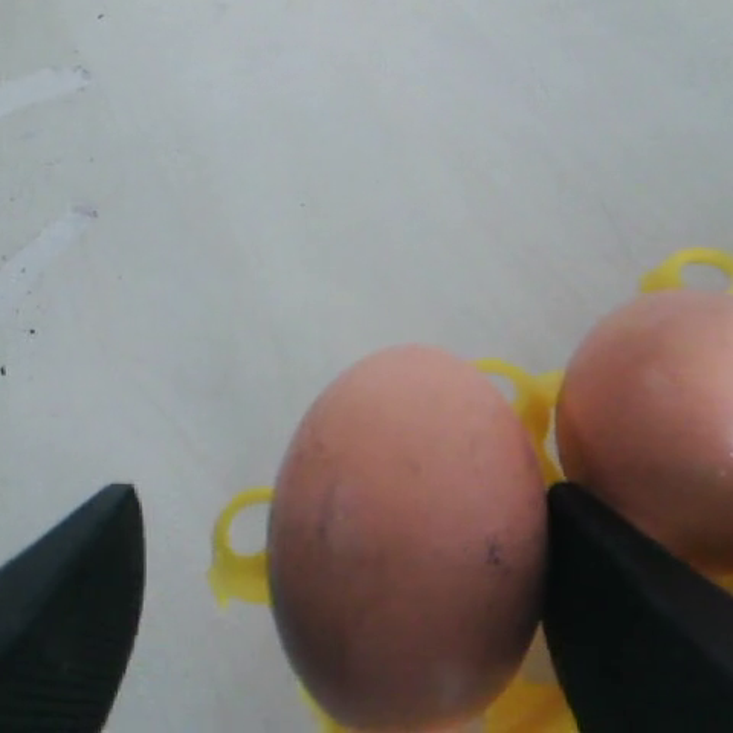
- Distance, please: fingertips to the brown egg at column 406, row 542.
- 2.9 centimeters
